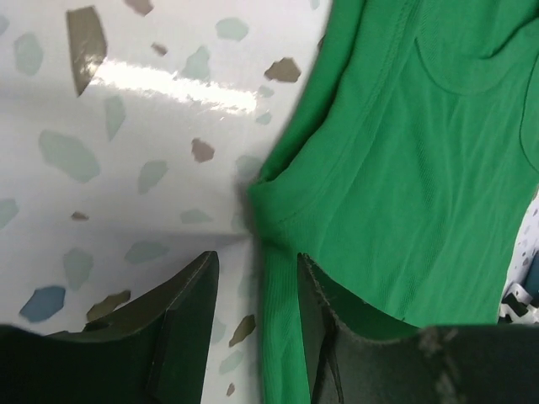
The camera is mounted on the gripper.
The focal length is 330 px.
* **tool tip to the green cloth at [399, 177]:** 12 cm
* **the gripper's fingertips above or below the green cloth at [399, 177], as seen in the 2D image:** below
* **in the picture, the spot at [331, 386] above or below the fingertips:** below
